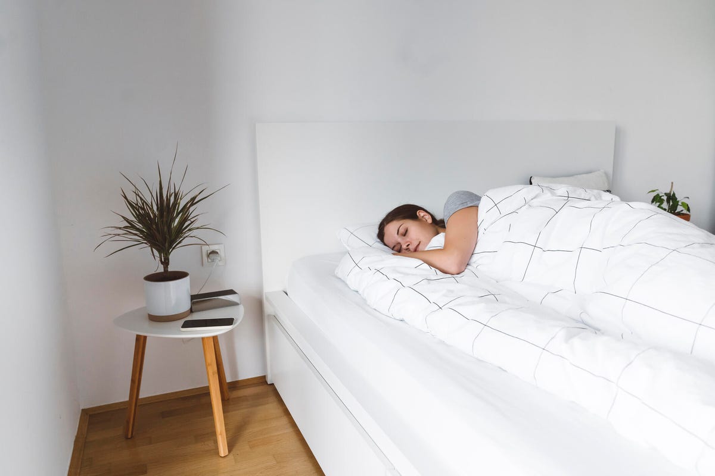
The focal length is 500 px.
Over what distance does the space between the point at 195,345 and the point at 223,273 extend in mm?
311

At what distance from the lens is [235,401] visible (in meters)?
2.01

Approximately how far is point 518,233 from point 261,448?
3.59ft

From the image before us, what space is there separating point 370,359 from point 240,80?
1270 millimetres

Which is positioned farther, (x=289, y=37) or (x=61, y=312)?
(x=289, y=37)

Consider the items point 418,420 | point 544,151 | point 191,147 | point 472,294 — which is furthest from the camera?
point 544,151

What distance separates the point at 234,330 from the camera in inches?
83.0

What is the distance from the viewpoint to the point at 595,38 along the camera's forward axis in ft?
8.62

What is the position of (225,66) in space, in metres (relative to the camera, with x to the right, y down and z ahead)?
(-0.51, -0.66, 1.94)

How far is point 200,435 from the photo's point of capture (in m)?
1.77

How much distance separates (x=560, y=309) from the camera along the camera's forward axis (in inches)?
50.1

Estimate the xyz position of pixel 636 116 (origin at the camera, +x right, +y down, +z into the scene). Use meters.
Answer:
(1.57, -0.68, 2.83)

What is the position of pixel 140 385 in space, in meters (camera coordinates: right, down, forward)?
(-0.84, 0.57, 1.96)

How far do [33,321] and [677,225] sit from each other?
159 cm

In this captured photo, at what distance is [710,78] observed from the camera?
9.77ft

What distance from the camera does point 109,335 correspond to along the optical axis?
192 centimetres

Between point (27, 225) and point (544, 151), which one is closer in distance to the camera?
point (27, 225)

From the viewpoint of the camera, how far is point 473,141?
233 cm

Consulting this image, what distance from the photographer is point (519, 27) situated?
7.97 ft

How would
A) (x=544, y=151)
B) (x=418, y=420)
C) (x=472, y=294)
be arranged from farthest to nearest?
(x=544, y=151) → (x=472, y=294) → (x=418, y=420)

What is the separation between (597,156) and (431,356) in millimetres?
1994

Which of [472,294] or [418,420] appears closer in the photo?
[418,420]

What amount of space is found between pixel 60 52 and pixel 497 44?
1.83 m
